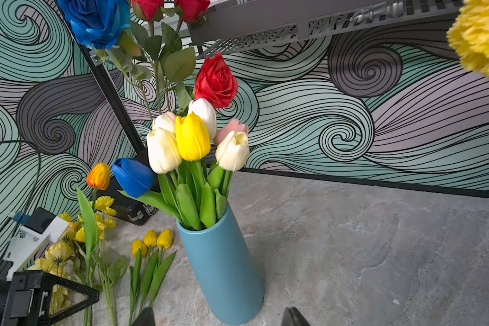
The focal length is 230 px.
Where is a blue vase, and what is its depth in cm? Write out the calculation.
Pixel: (229, 280)
Edges: (196, 278), (250, 255)
Apparent size = √((250 − 196)² + (278 − 255)²) = 59 px
Real size ≈ 8.5 cm
Distance from the camera = focal length × real size / apparent size = 230 × 8.5 / 59 = 33.1 cm
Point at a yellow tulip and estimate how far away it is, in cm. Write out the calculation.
Pixel: (192, 139)
Edges: (176, 141), (208, 132)
Apparent size = √((208 − 176)² + (141 − 132)²) = 33 px
Real size ≈ 3.2 cm
Distance from the camera = focal length × real size / apparent size = 230 × 3.2 / 33 = 22.3 cm
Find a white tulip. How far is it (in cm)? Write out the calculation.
Pixel: (232, 153)
Edges: (232, 131), (232, 171)
Apparent size = 171 − 131 = 40 px
Real size ≈ 3.8 cm
Distance from the camera = focal length × real size / apparent size = 230 × 3.8 / 40 = 21.9 cm
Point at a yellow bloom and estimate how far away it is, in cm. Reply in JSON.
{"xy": [165, 240], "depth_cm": 56.5}
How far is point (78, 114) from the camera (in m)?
0.714
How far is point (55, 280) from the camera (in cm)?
31.2
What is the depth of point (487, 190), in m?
0.472
